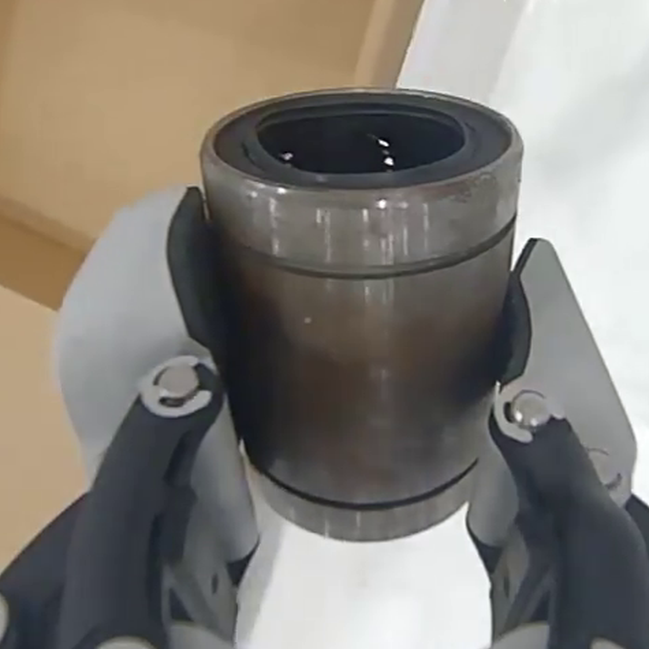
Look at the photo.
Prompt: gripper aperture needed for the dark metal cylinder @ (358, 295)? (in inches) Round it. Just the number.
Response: 2

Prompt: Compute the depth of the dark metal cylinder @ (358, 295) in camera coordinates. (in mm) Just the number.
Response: 92

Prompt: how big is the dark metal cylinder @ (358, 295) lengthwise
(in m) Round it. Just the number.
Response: 0.08

